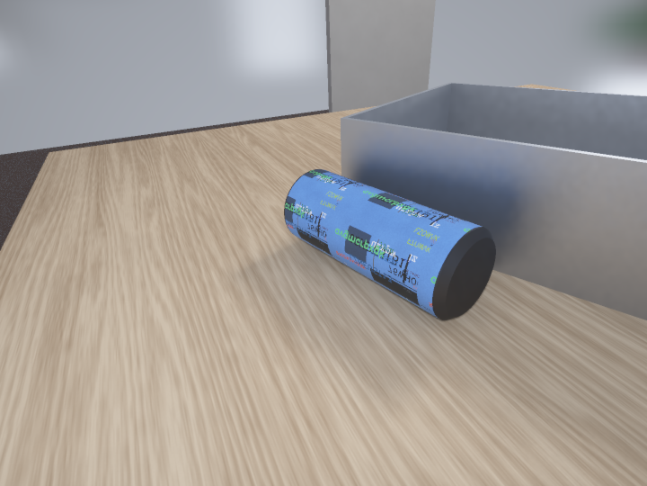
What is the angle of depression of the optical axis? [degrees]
30°.

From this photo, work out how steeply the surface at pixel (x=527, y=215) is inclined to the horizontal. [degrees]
90°.

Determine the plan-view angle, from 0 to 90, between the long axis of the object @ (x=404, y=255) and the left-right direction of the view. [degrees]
50°.

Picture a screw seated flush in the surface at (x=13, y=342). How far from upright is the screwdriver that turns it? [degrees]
0°.

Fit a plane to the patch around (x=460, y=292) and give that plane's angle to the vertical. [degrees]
0°.

